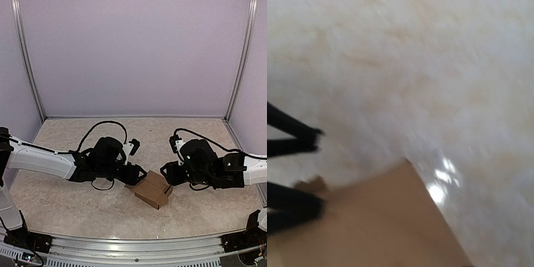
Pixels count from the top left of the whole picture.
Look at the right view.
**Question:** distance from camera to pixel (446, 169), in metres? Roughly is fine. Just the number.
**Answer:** 0.26

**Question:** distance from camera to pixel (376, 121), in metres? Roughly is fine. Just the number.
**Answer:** 0.30

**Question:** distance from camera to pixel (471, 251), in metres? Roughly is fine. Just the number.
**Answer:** 0.22

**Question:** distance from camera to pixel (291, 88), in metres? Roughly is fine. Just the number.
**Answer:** 0.35

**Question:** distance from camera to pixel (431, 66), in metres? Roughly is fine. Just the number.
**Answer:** 0.31

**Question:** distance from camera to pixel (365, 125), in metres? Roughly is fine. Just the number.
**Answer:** 0.30

